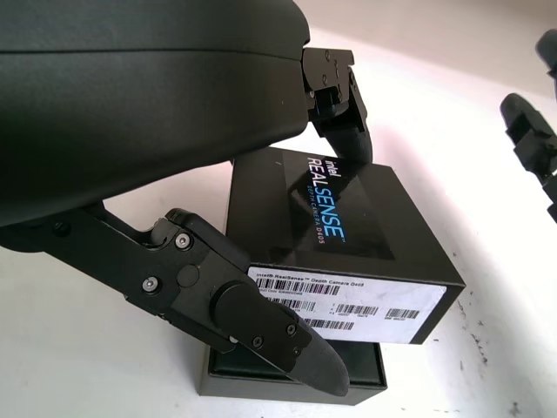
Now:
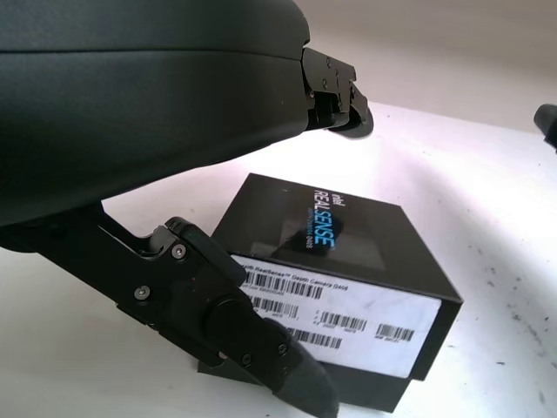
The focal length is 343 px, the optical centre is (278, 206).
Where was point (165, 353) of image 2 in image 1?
[161, 375]
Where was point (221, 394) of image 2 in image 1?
[216, 407]
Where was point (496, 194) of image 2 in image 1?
[443, 159]
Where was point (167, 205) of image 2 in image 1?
[132, 198]
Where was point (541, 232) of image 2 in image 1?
[476, 200]
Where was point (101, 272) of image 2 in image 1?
on the gripper
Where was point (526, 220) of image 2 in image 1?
[466, 188]
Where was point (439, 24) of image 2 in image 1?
out of view
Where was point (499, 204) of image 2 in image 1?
[445, 170]
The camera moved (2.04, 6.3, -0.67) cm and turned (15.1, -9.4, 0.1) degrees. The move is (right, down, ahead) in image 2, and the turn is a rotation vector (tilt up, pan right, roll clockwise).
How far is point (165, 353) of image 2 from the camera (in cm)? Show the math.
Match in image 1: (161, 375)
Lens distortion: small
Corrected for the turn = (161, 375) rotated by (-15.1, 9.4, -0.1) degrees = (206, 496)
Shift in y = 496 - 353 = 143 px
Pixels from centre = 496 - 206 = 290 px
Depth = (focal length · move down - pixels from centre · move ahead) / shift = (343 · 6.3 - 290 · (-0.67)) / 143 = (2160.9 - (-194.3)) / 143 = 2355.2 / 143 = 16.5 cm
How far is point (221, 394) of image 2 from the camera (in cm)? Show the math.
Match in image 1: (216, 407)
Lens distortion: small
Corrected for the turn = (216, 407) rotated by (-15.1, 9.4, -0.1) degrees = (266, 549)
Shift in y = 549 - 394 = 155 px
Pixels from centre = 549 - 206 = 343 px
Depth = (focal length · move down - pixels from centre · move ahead) / shift = (343 · 6.3 - 343 · (-0.67)) / 155 = (2160.9 - (-229.81)) / 155 = 2390.71 / 155 = 15.4 cm
